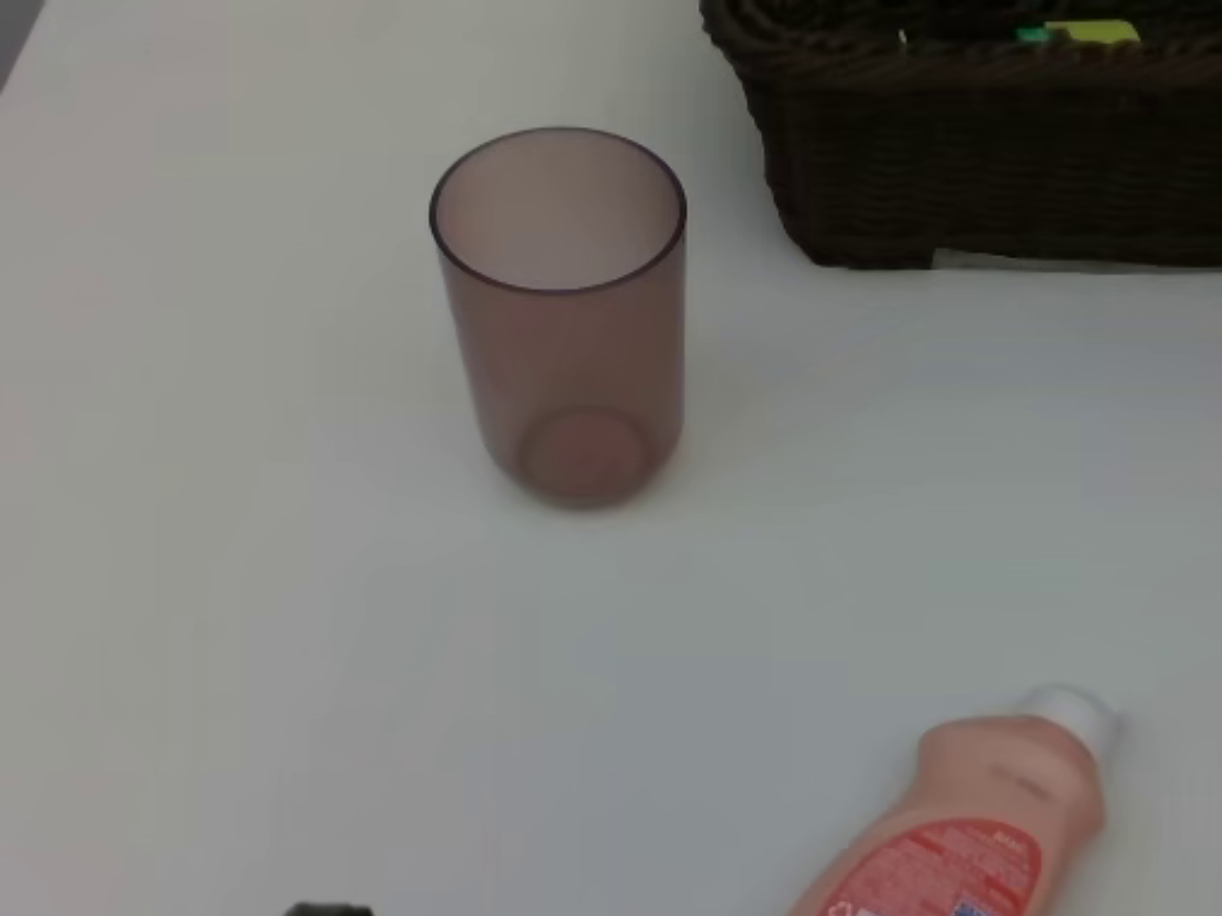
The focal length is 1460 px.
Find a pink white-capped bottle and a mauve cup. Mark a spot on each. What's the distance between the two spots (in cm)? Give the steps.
Pink white-capped bottle: pixel (953, 895), depth ≈ 36.2 cm
Mauve cup: pixel (560, 316), depth ≈ 38.5 cm
Offset in the image plane ≈ 17.8 cm
Depth offset = 38.5 - 36.2 = 2.3 cm
Total distance = √(offset in the image plane² + depth offset²) = √(17.8² + 2.3²) = 17.9 cm
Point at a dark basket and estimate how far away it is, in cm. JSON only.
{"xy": [1134, 169], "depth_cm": 48.8}
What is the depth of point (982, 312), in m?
0.52
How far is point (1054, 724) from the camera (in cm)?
39.6
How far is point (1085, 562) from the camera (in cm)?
46.3
